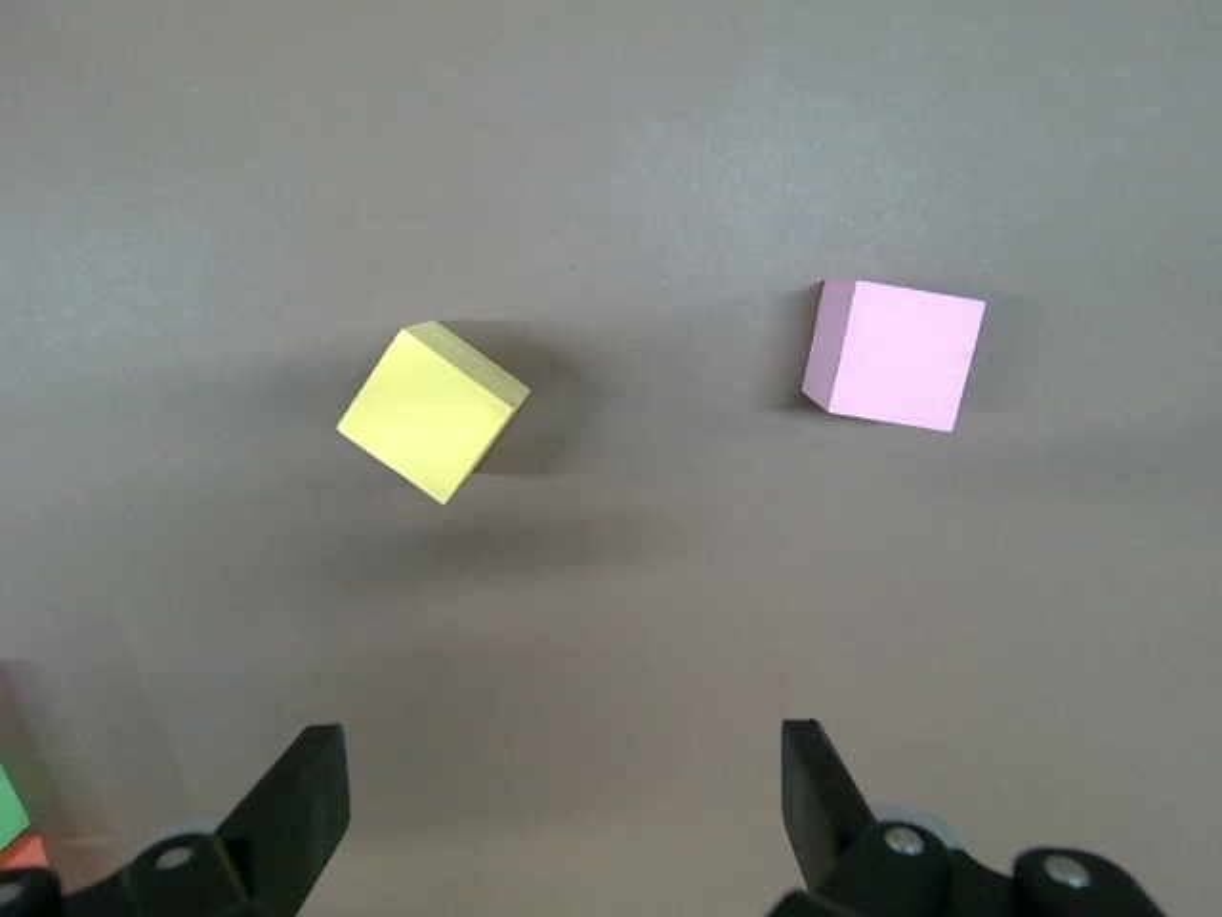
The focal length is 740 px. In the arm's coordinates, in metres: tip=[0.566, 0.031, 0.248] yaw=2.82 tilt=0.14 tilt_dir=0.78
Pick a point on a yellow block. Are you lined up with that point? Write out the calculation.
Yellow block: at (434, 405)
Spot straight below the gripper: (618, 461)
Error right in the picture ~ -0.083 m
Error up in the picture ~ 0.042 m
Picture right, in the arm's axes = (cos(yaw), sin(yaw)) = (cos(2.82), sin(2.82)) = (-0.949, 0.316)
Picture up, in the arm's axes = (-sin(yaw), cos(yaw)) = (-0.316, -0.949)
Move = error right * picture right + error up * picture up = -0.083 * (-0.949, 0.316) + 0.042 * (-0.316, -0.949) = (0.065, -0.066) m
New position = tip + move = (0.566, 0.031) + (0.065, -0.066) = (0.631, -0.035) m
Distance to move = sqrt(0.065**2 + (-0.066)**2) = 0.093 m
Lined up (within 0.02 m)? 0.093 >= 0.02, so no
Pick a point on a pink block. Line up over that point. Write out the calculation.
Pink block: at (892, 348)
Spot straight below the gripper: (618, 461)
Error right in the picture ~ 0.125 m
Error up in the picture ~ 0.067 m
Picture right, in the arm's axes = (cos(yaw), sin(yaw)) = (cos(2.82), sin(2.82)) = (-0.949, 0.316)
Picture up, in the arm's axes = (-sin(yaw), cos(yaw)) = (-0.316, -0.949)
Move = error right * picture right + error up * picture up = 0.125 * (-0.949, 0.316) + 0.067 * (-0.316, -0.949) = (-0.140, -0.024) m
New position = tip + move = (0.566, 0.031) + (-0.140, -0.024) = (0.426, 0.007) m
Distance to move = sqrt((-0.140)**2 + (-0.024)**2) = 0.142 m
Lined up to begin with (within 0.02 m)? 0.142 >= 0.02, so no
